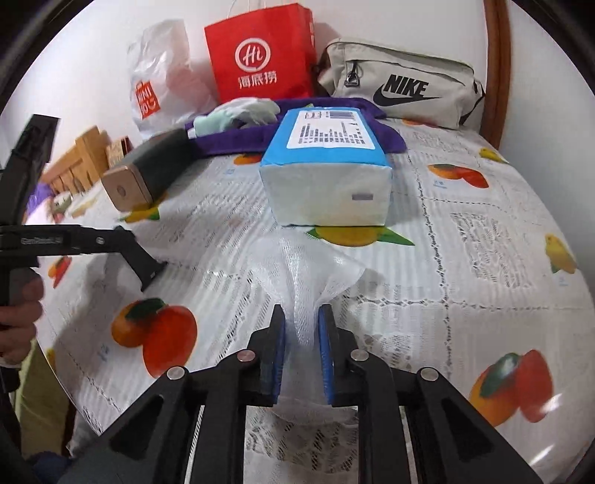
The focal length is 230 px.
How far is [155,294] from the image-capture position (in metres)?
0.145

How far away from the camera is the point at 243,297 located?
0.139 meters

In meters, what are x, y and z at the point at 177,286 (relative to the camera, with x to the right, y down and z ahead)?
(-0.091, 0.024, 0.149)

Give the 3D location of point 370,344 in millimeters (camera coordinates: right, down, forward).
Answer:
(36, 48, 110)

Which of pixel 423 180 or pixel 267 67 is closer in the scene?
pixel 423 180

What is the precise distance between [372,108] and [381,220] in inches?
12.80

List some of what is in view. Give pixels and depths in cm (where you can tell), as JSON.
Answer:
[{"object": "white mesh bag", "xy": [297, 268]}, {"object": "blue tissue pack", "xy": [327, 174], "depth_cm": 14.1}]

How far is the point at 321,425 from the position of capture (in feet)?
0.277

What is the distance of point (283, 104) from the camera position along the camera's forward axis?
0.402 m

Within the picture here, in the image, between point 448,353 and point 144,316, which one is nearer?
point 448,353

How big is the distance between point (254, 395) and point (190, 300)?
0.099 meters

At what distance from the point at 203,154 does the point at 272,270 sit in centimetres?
25.8

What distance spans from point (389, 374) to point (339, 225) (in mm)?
126

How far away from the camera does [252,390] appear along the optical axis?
0.209 feet

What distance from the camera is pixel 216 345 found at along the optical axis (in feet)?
0.386

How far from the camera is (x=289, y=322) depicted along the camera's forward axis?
0.115 m

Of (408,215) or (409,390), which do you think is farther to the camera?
(408,215)

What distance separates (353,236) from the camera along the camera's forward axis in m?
0.166
